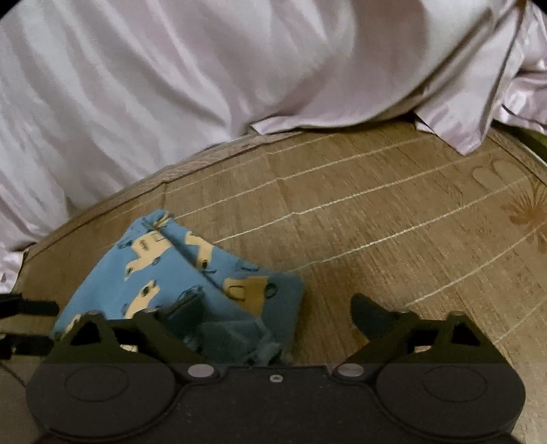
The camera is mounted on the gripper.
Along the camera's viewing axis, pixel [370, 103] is 27 cm out.
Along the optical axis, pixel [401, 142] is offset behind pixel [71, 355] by 23 cm.
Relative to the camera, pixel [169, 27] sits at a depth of 24 cm.
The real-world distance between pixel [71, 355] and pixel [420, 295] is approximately 20 cm.
